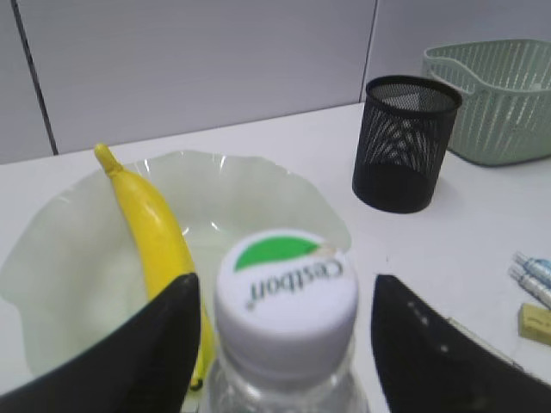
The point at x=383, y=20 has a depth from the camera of 0.54 metres.
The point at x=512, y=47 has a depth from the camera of 0.56 metres.
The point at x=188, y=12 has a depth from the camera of 0.43 metres.
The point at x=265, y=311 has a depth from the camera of 0.08 metres.
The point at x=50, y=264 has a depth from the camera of 0.27 metres.
